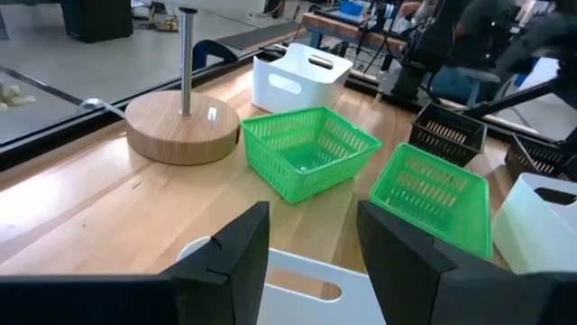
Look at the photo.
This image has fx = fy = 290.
To bring the black basket at pixel 462,130 to the horizontal middle of the image, push it to the left.
For the white basket at pixel 295,85 versus the green basket at pixel 309,149 in the camera frame, the vertical direction is up.
The green basket at pixel 309,149, when compared with the black basket at pixel 462,130 in the photo, sits on the left.
